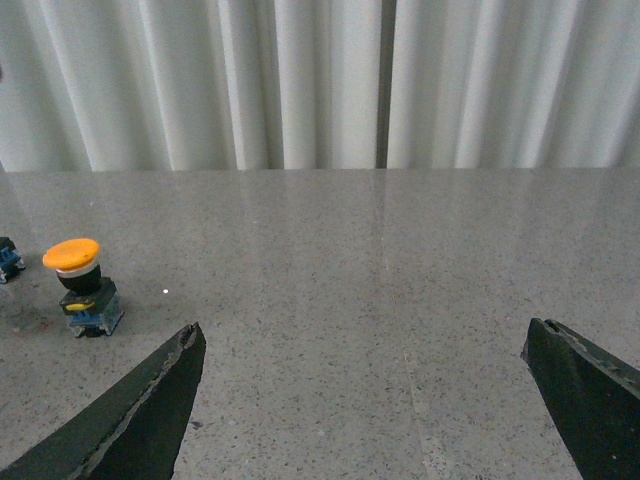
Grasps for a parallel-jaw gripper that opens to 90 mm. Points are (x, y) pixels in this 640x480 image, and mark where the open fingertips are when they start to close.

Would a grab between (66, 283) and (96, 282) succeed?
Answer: No

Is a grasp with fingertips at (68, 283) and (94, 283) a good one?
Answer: No

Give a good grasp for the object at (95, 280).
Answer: [[44, 283], [118, 282]]

